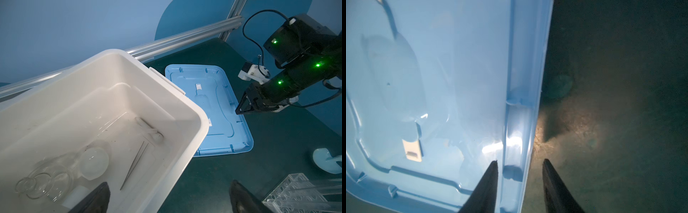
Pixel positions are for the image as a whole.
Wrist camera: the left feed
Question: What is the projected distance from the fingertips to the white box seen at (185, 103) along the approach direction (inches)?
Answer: 4.9 in

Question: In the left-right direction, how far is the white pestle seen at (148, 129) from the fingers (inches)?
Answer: 2.1 in left

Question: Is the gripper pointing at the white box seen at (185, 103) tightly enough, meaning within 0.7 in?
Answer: no

